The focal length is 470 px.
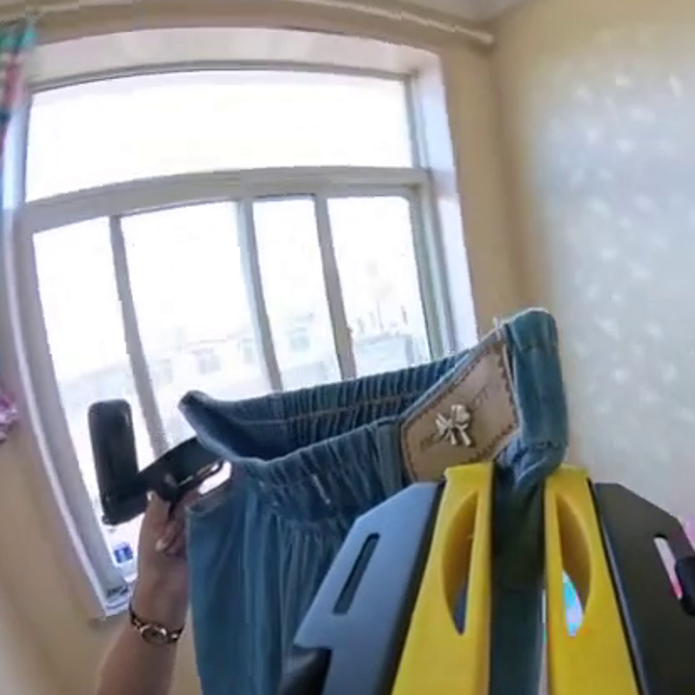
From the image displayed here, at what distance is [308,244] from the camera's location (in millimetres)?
2074

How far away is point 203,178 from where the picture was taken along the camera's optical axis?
74.90 inches

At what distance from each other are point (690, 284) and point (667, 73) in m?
0.86

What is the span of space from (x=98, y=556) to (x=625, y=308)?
223.6 centimetres

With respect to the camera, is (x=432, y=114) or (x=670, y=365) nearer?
(x=670, y=365)

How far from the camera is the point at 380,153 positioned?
225.5cm

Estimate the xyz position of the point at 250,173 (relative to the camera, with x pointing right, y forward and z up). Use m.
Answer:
(-0.423, 1.979, 0.718)

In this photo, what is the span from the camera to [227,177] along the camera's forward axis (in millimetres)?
1941

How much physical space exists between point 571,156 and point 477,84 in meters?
0.67

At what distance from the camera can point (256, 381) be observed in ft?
6.30

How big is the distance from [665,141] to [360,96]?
54.72 inches

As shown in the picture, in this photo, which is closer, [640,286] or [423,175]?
[640,286]

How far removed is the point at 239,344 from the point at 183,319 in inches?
9.34

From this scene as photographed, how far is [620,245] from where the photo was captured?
171.1 cm

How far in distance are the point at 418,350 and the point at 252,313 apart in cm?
78.6

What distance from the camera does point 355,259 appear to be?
216.6 cm

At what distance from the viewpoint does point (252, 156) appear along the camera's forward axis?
200.3cm

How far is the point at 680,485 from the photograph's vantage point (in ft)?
4.95

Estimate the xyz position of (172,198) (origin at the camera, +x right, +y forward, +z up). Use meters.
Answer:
(-0.700, 1.847, 0.589)

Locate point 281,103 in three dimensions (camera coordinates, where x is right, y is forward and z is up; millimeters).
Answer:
(-349, 2061, 1081)
